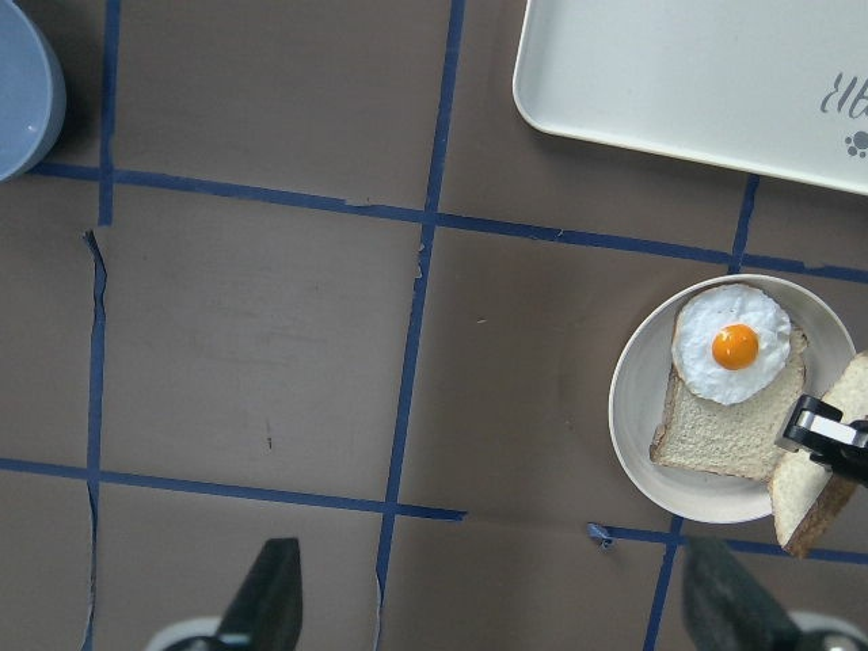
lateral offset of the bread @ (809, 495) from the gripper fingers? Around 9 inches right.
lateral offset of the plate @ (695, 495) from the gripper fingers? Around 8 inches right.
lateral offset of the egg @ (730, 342) from the gripper fingers? Around 8 inches right.
Going 20 inches along the direction the fingers point: short of the bread @ (809, 495) still? no
After going 7 inches forward, am I still short of the plate @ (695, 495)? yes
Given the gripper's current pointing direction, how far ahead of the fingertips is the egg @ (730, 342)? It's 12 inches.
